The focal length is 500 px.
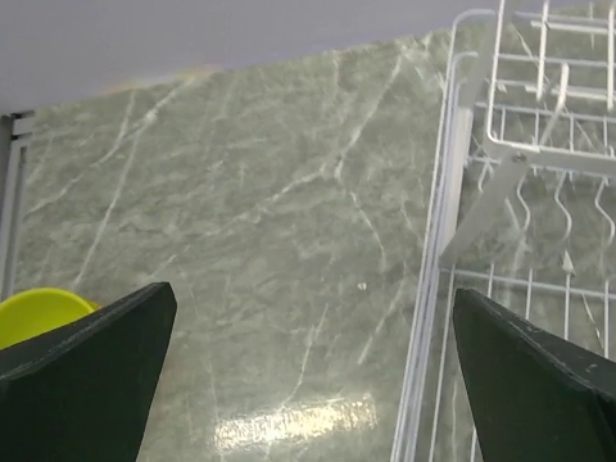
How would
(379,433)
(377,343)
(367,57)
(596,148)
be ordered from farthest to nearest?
(367,57) > (596,148) > (377,343) > (379,433)

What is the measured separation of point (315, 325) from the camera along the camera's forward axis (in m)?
0.428

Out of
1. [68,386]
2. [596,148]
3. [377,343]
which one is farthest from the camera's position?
[596,148]

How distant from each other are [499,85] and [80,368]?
49.3 centimetres

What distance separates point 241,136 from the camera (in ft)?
1.710

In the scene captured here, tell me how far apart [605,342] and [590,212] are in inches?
4.57

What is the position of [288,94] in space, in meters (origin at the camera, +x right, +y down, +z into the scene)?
(-0.021, -0.145, 0.535)

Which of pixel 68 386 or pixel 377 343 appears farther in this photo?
pixel 377 343

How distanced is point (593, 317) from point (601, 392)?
1.249 ft

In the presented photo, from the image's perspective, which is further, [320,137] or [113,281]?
[320,137]

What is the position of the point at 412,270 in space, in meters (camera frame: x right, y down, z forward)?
(0.092, 0.034, 0.436)

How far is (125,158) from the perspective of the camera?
0.530m

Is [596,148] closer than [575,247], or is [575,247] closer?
[575,247]

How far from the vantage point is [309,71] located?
54.5cm

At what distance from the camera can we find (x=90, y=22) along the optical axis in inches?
19.88

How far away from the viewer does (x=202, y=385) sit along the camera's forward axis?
1.380 feet

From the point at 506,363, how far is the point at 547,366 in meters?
0.018

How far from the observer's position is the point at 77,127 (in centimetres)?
55.6

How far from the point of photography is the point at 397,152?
487 millimetres

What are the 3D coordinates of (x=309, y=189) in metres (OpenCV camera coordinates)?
(0.002, -0.040, 0.484)

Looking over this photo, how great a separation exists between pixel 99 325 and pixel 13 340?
1.129 ft

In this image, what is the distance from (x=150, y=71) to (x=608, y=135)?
47.9 cm

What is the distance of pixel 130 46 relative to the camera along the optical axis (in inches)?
21.08
